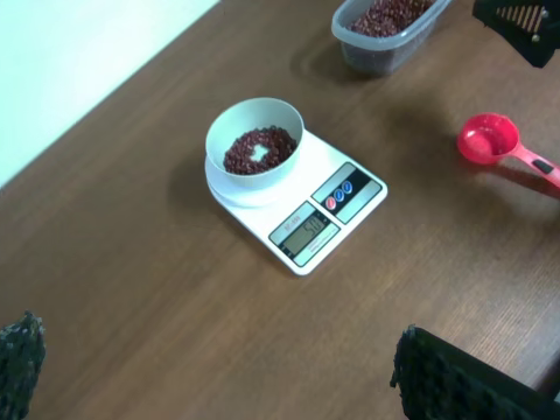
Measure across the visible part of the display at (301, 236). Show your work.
Physical span ≈ 5.5 cm
Endpoints: (287, 250), (320, 219)
Span in the image = √((320 - 287)² + (250 - 219)²) = 45 px
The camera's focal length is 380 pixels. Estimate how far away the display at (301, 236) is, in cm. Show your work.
Depth = focal length × physical span / span in the image = 380 × 5.5 / 45 = 46.4 cm
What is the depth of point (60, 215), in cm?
59.6
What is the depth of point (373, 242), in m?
0.44
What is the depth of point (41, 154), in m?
0.68
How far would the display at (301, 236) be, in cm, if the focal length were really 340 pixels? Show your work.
Depth = focal length × physical span / span in the image = 340 × 5.5 / 45 = 41.6 cm
